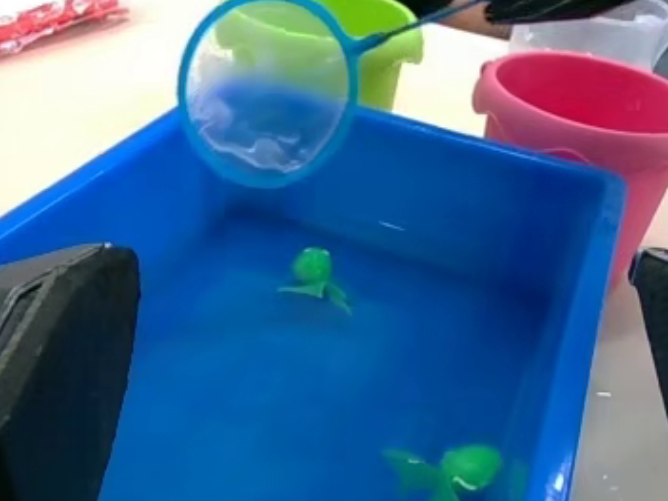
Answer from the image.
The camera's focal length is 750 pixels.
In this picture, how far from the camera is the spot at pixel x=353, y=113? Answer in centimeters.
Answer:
32.0 cm.
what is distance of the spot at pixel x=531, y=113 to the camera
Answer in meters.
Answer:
Its depth is about 0.311 m.
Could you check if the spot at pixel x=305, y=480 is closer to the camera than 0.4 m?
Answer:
Yes.
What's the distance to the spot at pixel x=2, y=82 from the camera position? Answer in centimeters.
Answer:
The depth is 54.6 cm.
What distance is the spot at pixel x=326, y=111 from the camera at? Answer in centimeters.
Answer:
Looks like 32.1 cm.
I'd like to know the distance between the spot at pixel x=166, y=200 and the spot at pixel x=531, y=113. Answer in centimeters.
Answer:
Estimated: 15.4 cm.
